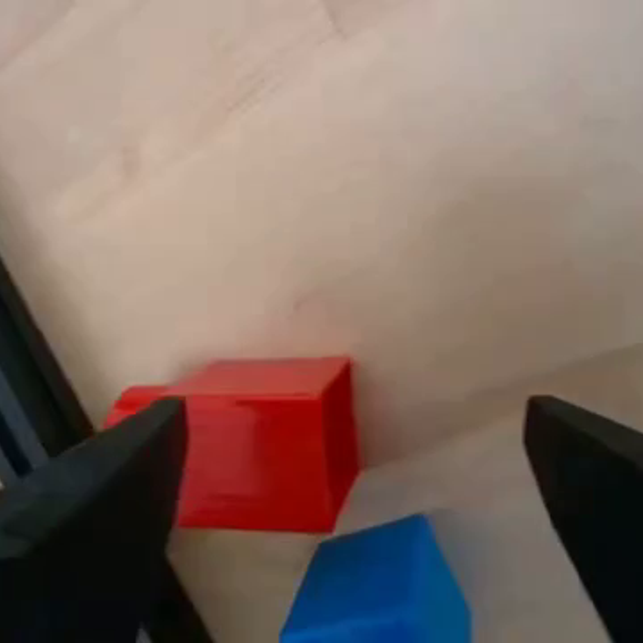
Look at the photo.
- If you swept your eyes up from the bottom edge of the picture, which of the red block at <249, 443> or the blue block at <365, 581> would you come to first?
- The blue block
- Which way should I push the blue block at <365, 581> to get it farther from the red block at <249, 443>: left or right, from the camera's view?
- Right
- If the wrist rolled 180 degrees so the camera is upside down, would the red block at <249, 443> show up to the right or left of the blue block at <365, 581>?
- Right
